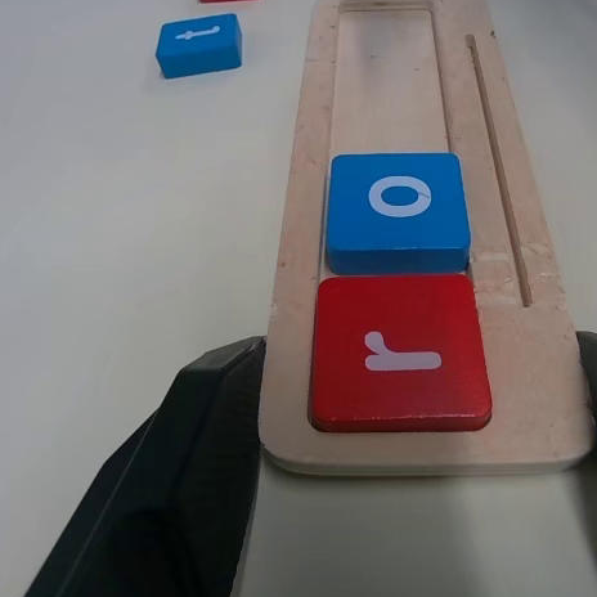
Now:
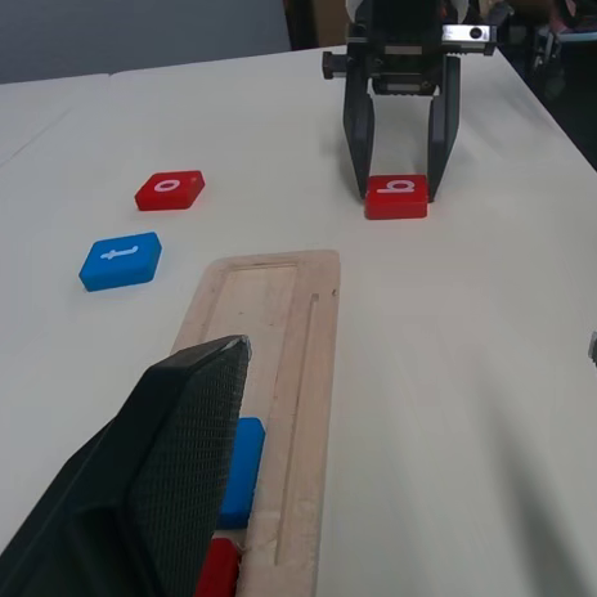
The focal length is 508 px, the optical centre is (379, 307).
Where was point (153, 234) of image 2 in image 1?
[232, 16]
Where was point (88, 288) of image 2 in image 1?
[166, 75]
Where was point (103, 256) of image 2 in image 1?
[179, 37]
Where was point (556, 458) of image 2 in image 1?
out of view
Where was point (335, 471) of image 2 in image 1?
[543, 225]
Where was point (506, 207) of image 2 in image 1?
out of view
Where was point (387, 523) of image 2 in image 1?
out of view
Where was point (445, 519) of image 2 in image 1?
out of view
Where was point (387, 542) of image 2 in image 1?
out of view
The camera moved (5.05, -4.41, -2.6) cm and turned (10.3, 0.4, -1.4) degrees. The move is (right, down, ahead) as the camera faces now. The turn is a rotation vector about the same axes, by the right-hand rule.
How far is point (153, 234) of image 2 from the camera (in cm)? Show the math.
Match in image 1: (232, 16)
Lens distortion: too large to triangulate
Depth ≈ 23.6 cm
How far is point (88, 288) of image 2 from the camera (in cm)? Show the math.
Match in image 1: (166, 75)
Lens distortion: small
With the camera's turn undone = (166, 75) rotated by (-10.3, -0.4, 1.4) degrees = (180, 173)
Shift in y = 173 - 288 = -115 px
Pixels from centre = 173 - 307 = -134 px
Depth = (focal length · move down - pixels from centre · move ahead) / shift = (508 · (-4.41) - (-134) · (-2.6)) / (-115) = (-2240.28 - 348.4) / (-115) = -2588.68 / (-115) = 22.5 cm
